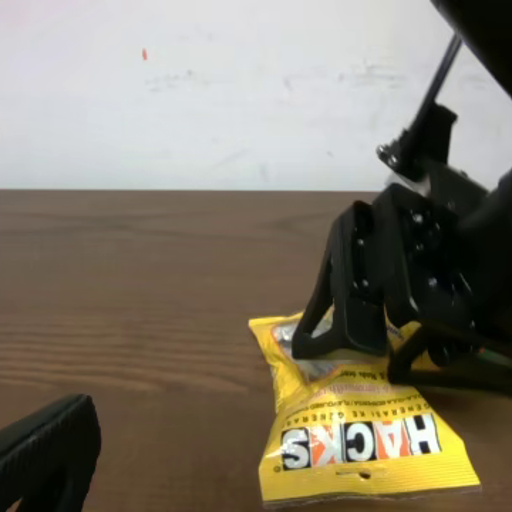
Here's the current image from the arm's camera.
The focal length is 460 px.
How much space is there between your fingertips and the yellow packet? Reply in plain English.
Distance from the fingertips to the yellow packet: 164 millimetres.
